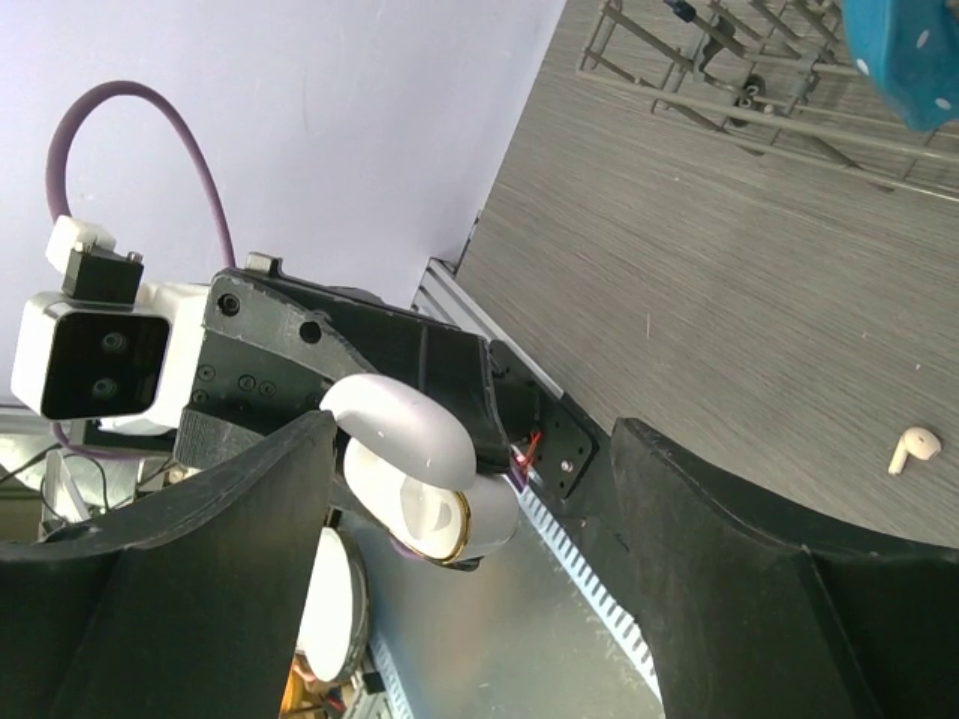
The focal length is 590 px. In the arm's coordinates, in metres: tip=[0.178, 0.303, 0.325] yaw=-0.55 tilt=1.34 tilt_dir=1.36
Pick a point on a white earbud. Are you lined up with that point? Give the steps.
White earbud: pixel (917, 442)
Spot straight below the gripper: (470, 429)
Gap right in the image ≈ 0.001 m
Gap up in the image ≈ 0.024 m, after correcting for the viewing angle (in raw pixels, the point is below the landing spot)
Image right, in the arm's axes = (cos(yaw), sin(yaw)) = (cos(-0.55), sin(-0.55)) = (0.853, -0.523)
Image up, in the arm's axes = (-sin(yaw), cos(yaw)) = (0.523, 0.853)
Move = gap right × image right + gap up × image up = 0.001 × (0.853, -0.523) + 0.024 × (0.523, 0.853) = (0.013, 0.020) m
New position = tip + move = (0.178, 0.303) + (0.013, 0.020) = (0.191, 0.323) m
Distance to move = √(0.013² + 0.020²) = 0.024 m
Lined up (within 0.02 m)? 0.024 ≥ 0.02, so no
